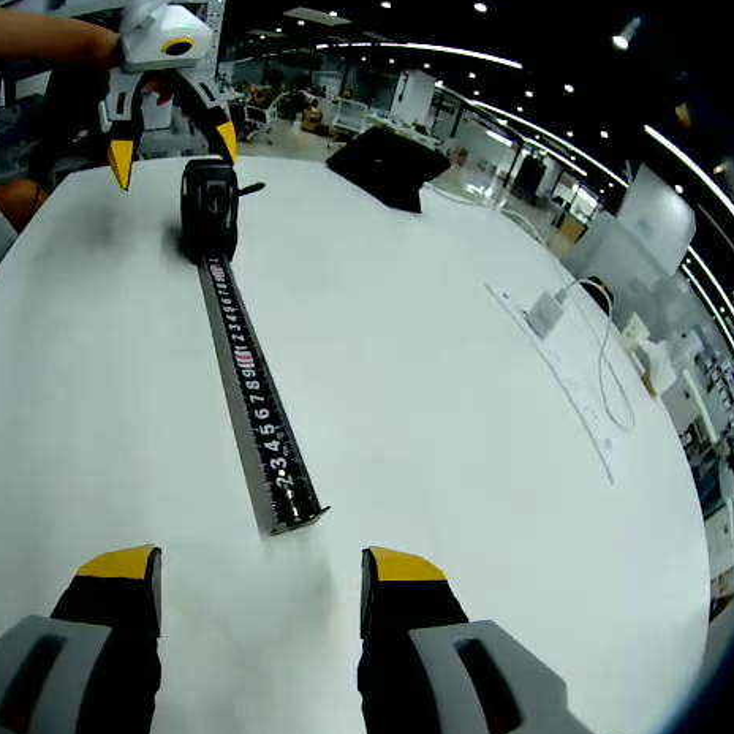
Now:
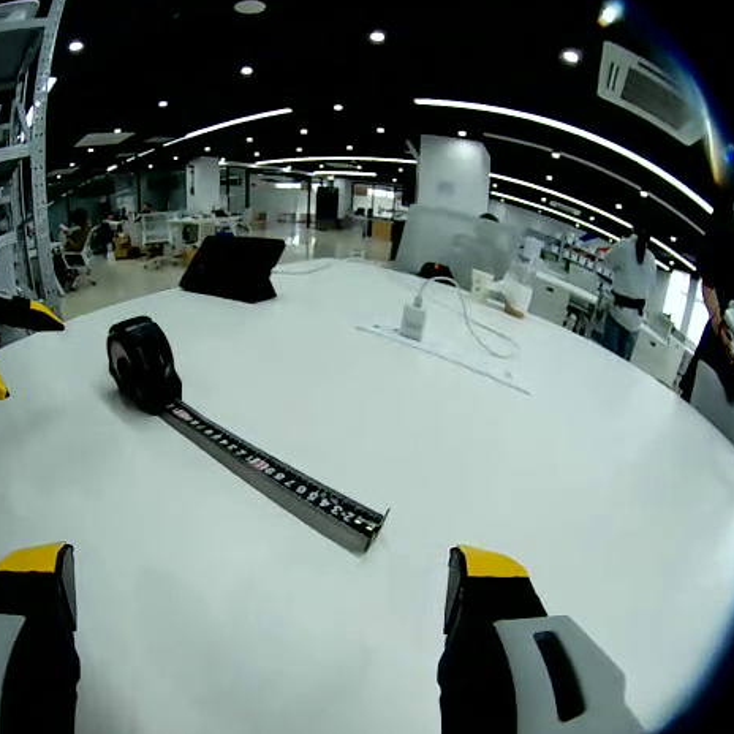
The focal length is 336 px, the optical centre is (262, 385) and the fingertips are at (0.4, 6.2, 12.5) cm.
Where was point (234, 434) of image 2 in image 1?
[250, 316]
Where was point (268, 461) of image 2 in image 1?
[256, 360]
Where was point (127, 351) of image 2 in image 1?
[189, 188]
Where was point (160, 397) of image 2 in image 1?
[205, 247]
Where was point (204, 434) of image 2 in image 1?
[220, 301]
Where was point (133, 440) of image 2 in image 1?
[156, 280]
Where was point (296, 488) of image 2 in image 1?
[258, 408]
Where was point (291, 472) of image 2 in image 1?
[269, 387]
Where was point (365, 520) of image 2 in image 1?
[297, 499]
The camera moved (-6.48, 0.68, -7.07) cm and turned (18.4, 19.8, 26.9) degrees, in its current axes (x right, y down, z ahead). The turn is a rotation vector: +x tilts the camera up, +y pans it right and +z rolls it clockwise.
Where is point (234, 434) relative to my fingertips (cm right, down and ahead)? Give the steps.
Same point in image 1: (250, 316)
Lens distortion: small
Without the rotation = (250, 316) rotated by (-18.4, -19.8, -26.9) degrees = (124, 464)
Disparity in x = 124 − 234 = -110 px
Pixels from centre = 124 − 262 = -138 px
Depth = (focal length × move right − pixels from centre × move ahead) / disparity = (336 × (-6.48) − (-138) × (-7.07)) / (-110) = (-2177.28 − 975.66) / (-110) = -3152.94 / (-110) = 28.7 cm
Right of the camera = (x − centre x) × depth / focal length = (234 − 262) × 28.7 / 336 = -2.4 cm
Down from the camera = (y − centre y) × depth / focal length = (434 − 385) × 28.7 / 336 = 4.2 cm
Offset = (right, down, depth) − fingertips = (-2.4, 4.2, 28.7) − (0.4, 6.2, 12.5) = (-2.8, -2.0, 16.2) cm
Between the fingers? no
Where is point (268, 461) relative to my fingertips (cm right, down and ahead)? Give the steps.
Same point in image 1: (256, 360)
Lens distortion: small
Without the rotation = (256, 360) rotated by (-18.4, -19.8, -26.9) degrees = (151, 504)
Disparity in x = 151 − 268 = -117 px
Pixels from centre = 151 − 262 = -111 px
Depth = (focal length × move right − pixels from centre × move ahead) / disparity = (336 × (-6.48) − (-111) × (-7.07)) / (-117) = (-2177.28 − 784.77) / (-117) = -2962.05 / (-117) = 25.3 cm
Right of the camera = (x − centre x) × depth / focal length = (268 − 262) × 25.3 / 336 = 0.5 cm
Down from the camera = (y − centre y) × depth / focal length = (461 − 385) × 25.3 / 336 = 5.7 cm
Offset = (right, down, depth) − fingertips = (0.5, 5.7, 25.3) − (0.4, 6.2, 12.5) = (0.1, -0.5, 12.8) cm
Between the fingers? no
